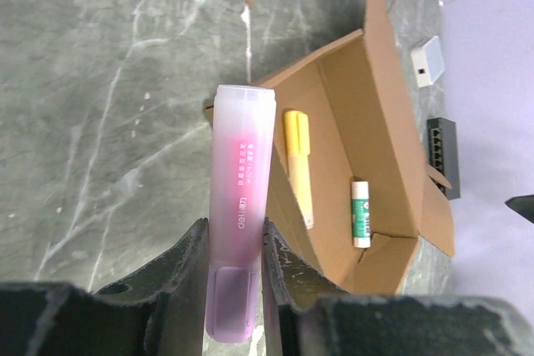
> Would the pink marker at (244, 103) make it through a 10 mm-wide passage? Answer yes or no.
No.
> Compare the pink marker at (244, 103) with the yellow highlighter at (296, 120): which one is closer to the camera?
The pink marker.
